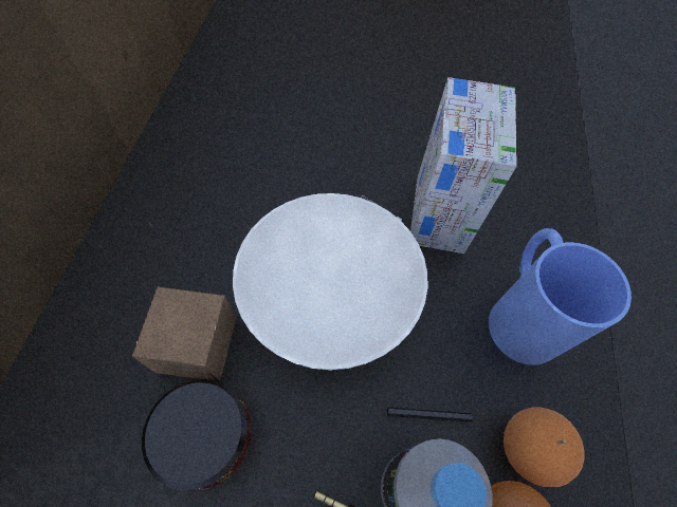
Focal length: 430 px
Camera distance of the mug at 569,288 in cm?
40.4
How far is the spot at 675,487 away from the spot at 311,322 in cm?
117.9
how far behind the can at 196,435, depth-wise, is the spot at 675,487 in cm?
71.0
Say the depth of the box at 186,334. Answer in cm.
36.2
